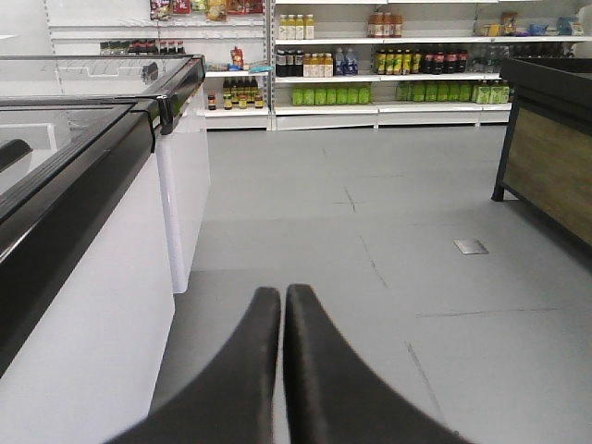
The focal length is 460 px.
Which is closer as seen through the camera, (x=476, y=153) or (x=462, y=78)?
(x=476, y=153)

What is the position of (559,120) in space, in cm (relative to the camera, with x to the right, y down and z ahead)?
(118.0, -35.0, 197.2)

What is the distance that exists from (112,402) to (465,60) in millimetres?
4105

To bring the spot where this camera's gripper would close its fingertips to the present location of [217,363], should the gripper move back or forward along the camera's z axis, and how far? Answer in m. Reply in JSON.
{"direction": "back", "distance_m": 0.038}

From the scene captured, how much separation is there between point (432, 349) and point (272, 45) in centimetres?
308.8

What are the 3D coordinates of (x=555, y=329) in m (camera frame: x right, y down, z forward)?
(0.911, 0.430, 1.543)

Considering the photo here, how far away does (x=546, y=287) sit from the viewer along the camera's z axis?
69.61 inches

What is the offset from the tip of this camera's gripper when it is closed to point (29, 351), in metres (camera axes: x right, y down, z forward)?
(-0.230, 0.104, 0.293)

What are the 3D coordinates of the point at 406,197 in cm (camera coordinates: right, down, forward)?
(69.0, -2.6, 258.1)

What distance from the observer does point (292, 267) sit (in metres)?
1.91

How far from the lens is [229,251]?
2.03 metres

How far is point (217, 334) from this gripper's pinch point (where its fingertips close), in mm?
1487

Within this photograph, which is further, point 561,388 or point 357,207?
point 357,207

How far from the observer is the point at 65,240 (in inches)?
18.41

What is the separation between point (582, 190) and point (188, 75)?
1.60m

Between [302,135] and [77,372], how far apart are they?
10.979 ft

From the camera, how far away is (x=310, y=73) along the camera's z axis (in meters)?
3.84

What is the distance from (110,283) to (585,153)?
6.183ft

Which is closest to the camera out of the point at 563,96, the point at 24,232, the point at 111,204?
the point at 24,232

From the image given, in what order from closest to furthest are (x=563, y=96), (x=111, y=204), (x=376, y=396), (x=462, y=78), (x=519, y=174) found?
(x=376, y=396) → (x=111, y=204) → (x=563, y=96) → (x=519, y=174) → (x=462, y=78)

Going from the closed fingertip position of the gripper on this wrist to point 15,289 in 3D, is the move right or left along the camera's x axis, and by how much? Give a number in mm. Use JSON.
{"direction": "left", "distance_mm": 217}

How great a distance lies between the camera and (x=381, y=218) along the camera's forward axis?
2.33 metres

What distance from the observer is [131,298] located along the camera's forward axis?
746mm

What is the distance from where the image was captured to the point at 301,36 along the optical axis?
3708 millimetres

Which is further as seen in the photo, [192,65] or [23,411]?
[192,65]

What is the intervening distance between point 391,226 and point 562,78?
94.4cm

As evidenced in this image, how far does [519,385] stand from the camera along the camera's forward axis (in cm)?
132.4
